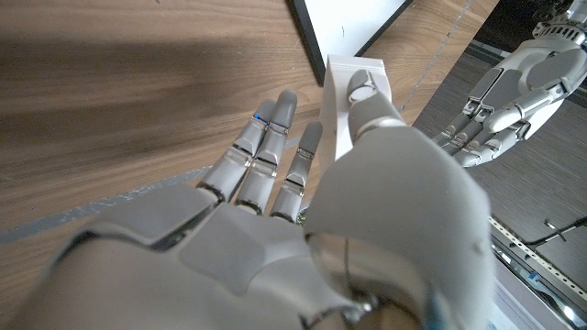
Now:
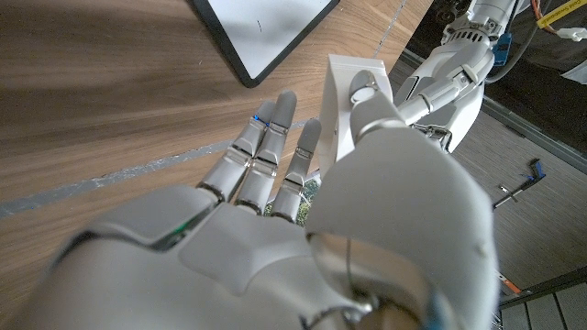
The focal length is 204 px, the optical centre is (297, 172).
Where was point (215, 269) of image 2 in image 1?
on the gripper
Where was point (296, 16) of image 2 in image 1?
[373, 21]
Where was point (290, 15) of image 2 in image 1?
[368, 20]
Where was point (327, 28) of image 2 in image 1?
[398, 26]
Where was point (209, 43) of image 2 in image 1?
[302, 51]
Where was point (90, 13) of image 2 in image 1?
[232, 36]
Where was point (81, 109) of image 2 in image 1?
[213, 110]
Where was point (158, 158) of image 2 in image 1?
hidden
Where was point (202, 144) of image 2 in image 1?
hidden
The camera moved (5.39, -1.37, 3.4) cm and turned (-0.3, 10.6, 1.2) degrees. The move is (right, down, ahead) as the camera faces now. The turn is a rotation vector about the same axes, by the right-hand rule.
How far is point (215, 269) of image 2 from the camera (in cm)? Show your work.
In image 1: it moves with the camera, so can't triangulate
Depth by eye ~ 5.5 cm
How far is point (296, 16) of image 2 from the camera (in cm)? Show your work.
In image 1: (373, 21)
Lens distortion: small, but non-square pixels can throw off triangulation
Depth by eye ~ 28.7 cm
